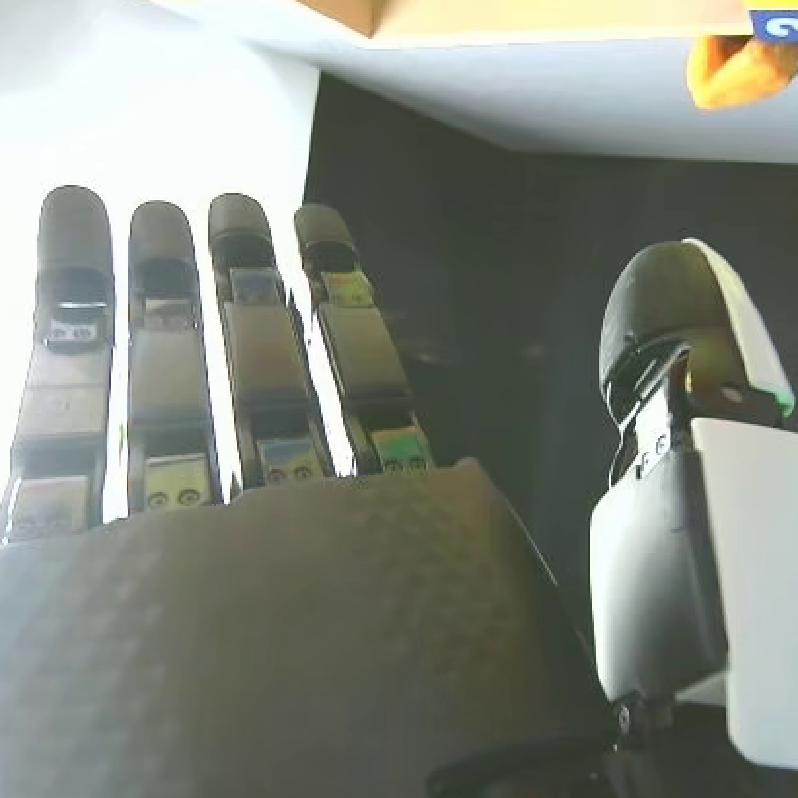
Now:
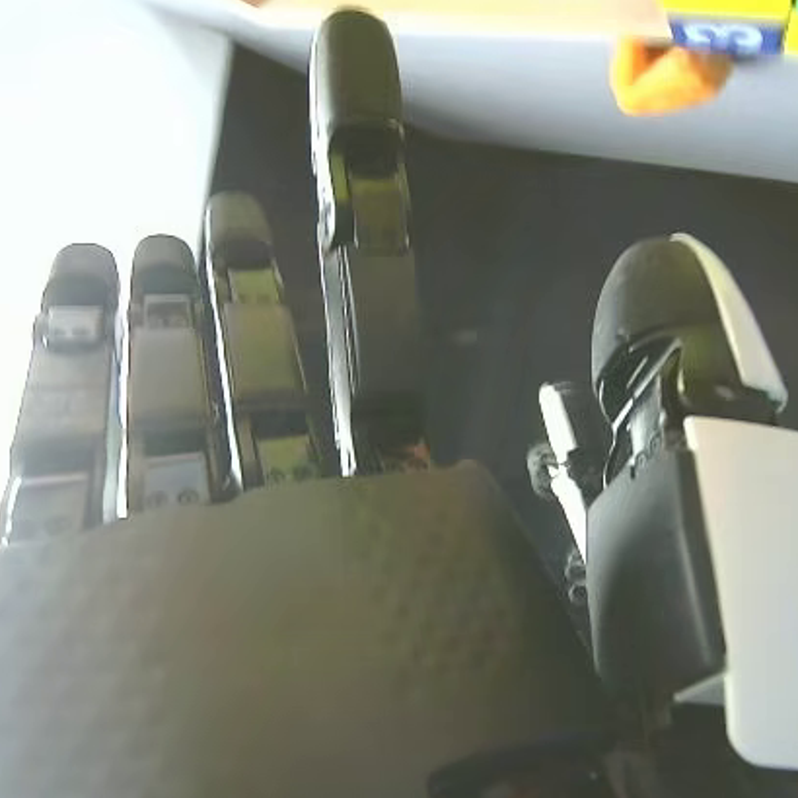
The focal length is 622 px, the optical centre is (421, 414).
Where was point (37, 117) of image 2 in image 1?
[161, 149]
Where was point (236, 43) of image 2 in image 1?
[325, 74]
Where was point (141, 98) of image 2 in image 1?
[246, 127]
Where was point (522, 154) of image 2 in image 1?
[590, 160]
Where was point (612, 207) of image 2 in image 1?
[682, 205]
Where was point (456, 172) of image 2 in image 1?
[526, 181]
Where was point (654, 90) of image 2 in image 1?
[729, 85]
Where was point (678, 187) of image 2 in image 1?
[749, 182]
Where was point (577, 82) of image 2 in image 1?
[649, 85]
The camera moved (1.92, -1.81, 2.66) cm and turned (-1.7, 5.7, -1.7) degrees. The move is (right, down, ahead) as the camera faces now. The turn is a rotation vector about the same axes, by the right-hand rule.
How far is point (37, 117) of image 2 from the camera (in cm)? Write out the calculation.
In image 1: (161, 149)
Lens distortion: too large to triangulate
Depth ≈ 35.3 cm
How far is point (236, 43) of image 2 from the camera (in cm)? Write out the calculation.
In image 1: (325, 74)
Lens distortion: too large to triangulate
Depth ≈ 42.9 cm
